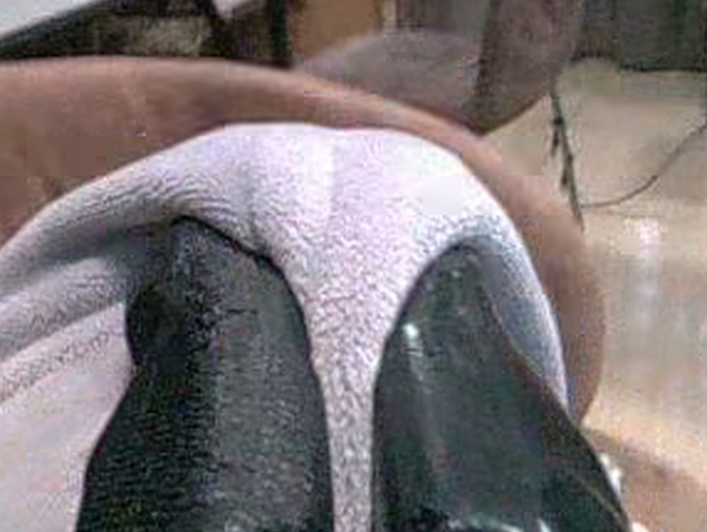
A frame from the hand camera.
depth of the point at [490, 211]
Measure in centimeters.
Maybe 9.3 centimeters.

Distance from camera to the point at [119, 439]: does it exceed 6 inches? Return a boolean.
False

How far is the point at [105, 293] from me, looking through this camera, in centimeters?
10.6 centimeters.

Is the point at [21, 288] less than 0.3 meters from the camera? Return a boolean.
True

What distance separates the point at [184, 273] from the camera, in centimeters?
It's 7.4 centimeters away.

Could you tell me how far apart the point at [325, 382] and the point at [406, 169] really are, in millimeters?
I'd say 26 millimeters.

